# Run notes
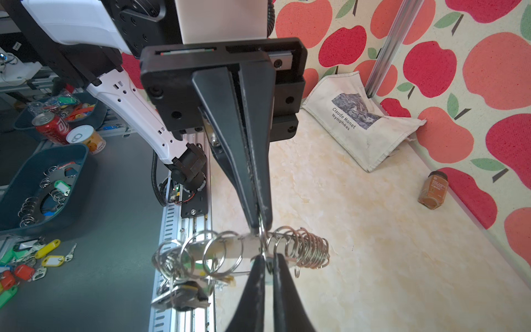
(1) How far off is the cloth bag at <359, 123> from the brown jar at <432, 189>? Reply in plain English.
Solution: Estimated: 26.5 cm.
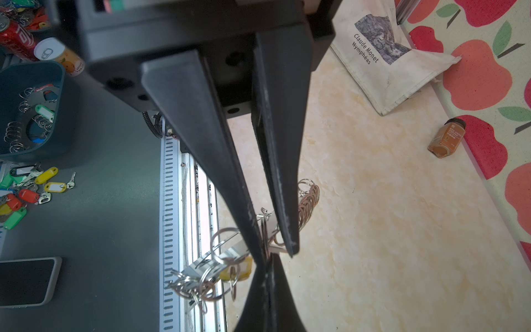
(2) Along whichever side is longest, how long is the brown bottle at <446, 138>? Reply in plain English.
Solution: It measures roughly 11.6 cm.
